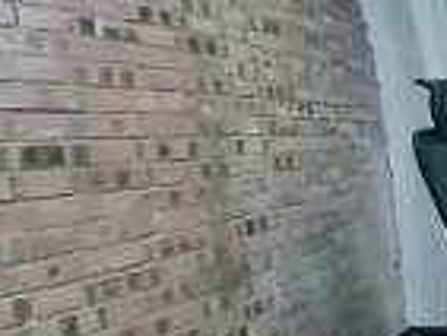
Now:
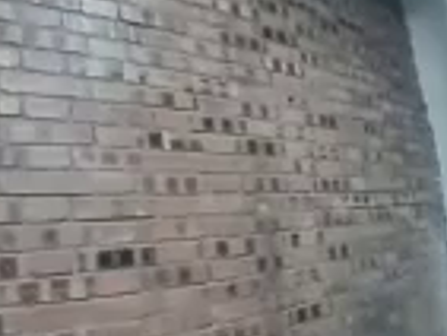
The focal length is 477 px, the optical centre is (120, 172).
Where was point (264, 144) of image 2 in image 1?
[206, 42]
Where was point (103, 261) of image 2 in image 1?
[27, 159]
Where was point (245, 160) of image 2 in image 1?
[186, 57]
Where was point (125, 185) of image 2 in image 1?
[52, 73]
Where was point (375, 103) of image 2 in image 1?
[317, 14]
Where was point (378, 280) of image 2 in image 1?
[324, 195]
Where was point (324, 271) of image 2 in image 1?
[271, 181]
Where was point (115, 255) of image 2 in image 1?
[42, 152]
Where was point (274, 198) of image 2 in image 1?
[217, 100]
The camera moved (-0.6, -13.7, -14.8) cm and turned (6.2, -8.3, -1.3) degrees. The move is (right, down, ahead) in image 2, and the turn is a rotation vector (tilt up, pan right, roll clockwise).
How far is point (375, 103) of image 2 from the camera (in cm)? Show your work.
Same point in image 1: (317, 14)
Lens distortion: too large to triangulate
Depth ≈ 196.3 cm
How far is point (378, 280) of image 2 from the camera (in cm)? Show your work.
Same point in image 1: (324, 195)
Lens distortion: too large to triangulate
Depth ≈ 172.9 cm
